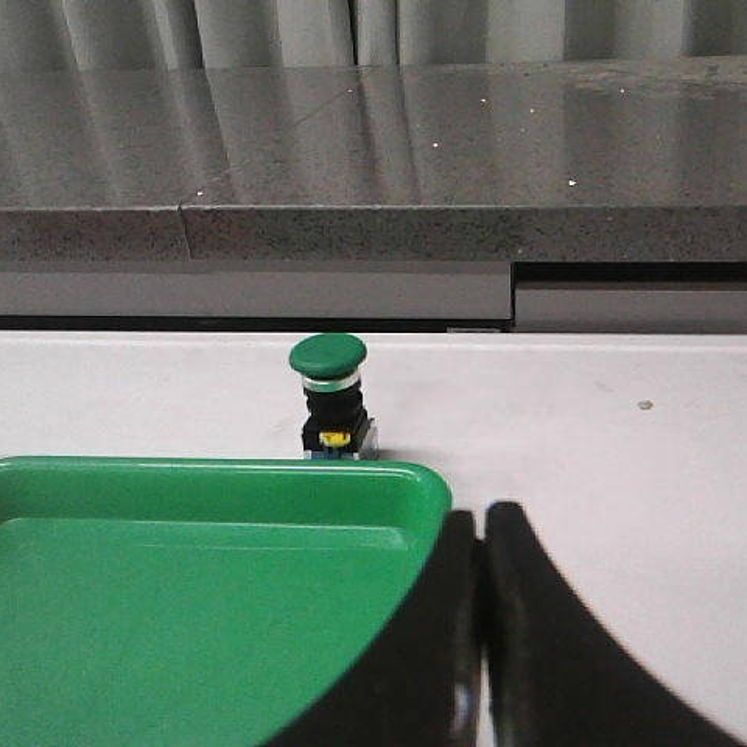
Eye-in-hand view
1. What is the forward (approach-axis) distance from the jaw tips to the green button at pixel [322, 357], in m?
0.253
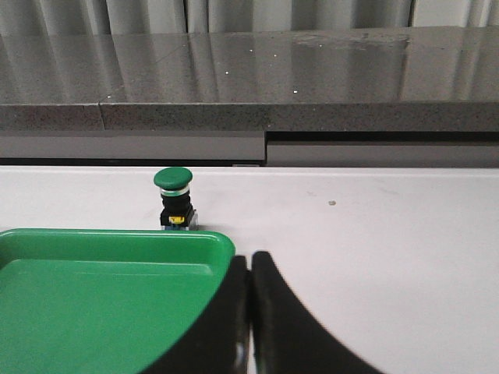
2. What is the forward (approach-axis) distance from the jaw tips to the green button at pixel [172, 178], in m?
0.253
